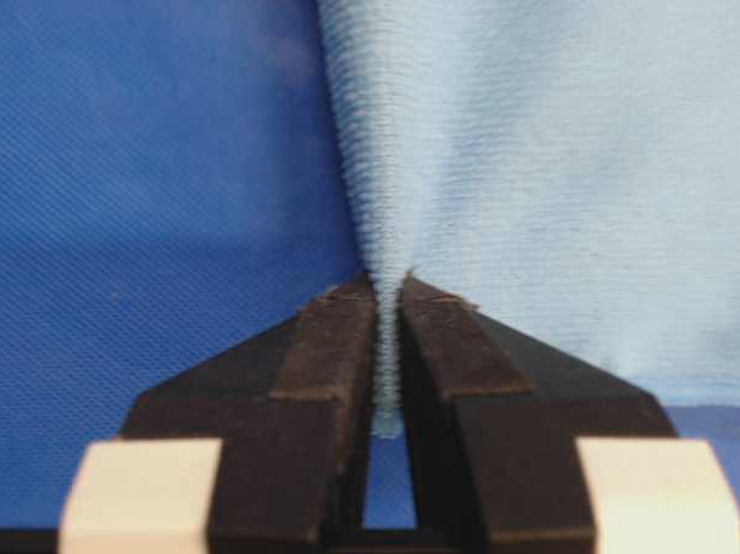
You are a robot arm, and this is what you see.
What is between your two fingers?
A pinched fold of the light blue cloth is between my fingers.

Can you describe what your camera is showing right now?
My two dark gripper fingers are closed around the edge of a light blue, ribbed-looking cloth. The cloth covers the upper right of the view, and a darker blue textured surface lies beneath and to the left of it. Pale blocks are visible on both sides of the gripper near the bottom.

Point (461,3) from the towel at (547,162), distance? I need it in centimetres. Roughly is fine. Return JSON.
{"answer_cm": 4}

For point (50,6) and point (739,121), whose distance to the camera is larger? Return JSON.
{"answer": "point (739,121)"}

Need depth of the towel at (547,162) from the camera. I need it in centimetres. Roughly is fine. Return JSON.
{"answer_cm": 17}

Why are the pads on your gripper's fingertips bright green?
They aren't green; the fingertips are dark, blackish brown.

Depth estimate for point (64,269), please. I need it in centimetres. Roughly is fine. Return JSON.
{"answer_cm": 16}

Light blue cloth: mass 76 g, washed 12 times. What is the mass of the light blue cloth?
76 g

